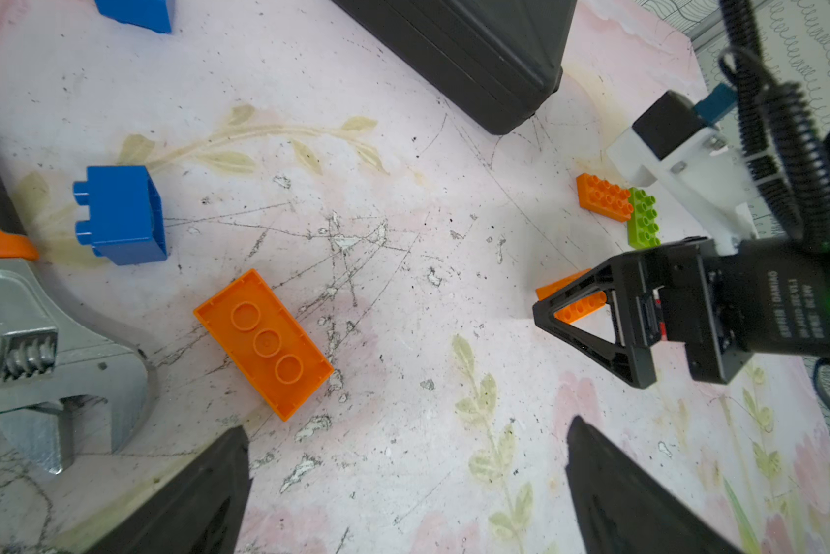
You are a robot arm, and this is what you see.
If fog creeps into the image from the top edge, which of the orange brick at pixel (244, 316) or the blue brick at pixel (123, 230) is swallowed first?
The blue brick.
Where, left or right, would the orange brick at pixel (244, 316) be in a left-right mirrored copy of the picture?
Right.
